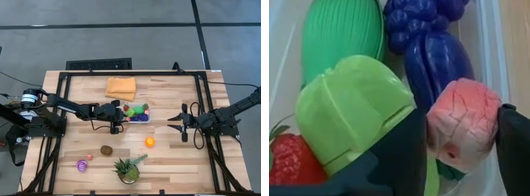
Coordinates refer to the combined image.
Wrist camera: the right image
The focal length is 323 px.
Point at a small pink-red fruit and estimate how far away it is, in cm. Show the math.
Pixel: (462, 123)
Edges: (443, 162), (483, 84)
Apparent size = √((483 - 443)² + (162 - 84)²) = 88 px
Actual size ≈ 2.9 cm
Distance from the camera = focal length × actual size / apparent size = 323 × 2.9 / 88 = 10.6 cm
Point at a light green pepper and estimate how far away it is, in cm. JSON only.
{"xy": [352, 108], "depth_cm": 12.7}
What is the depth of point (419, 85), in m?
0.159
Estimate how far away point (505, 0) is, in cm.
21.8
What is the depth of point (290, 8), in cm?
22.9
